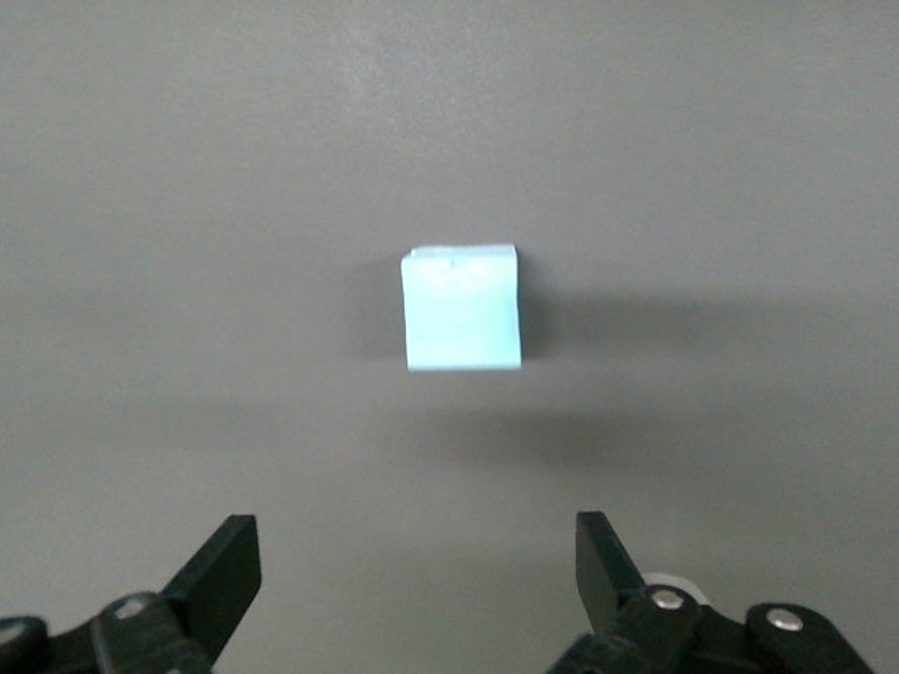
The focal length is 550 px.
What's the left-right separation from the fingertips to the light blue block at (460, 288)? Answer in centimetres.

It's 1.3 cm right.

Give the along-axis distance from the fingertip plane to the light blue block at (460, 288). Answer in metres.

Approximately 0.131 m.

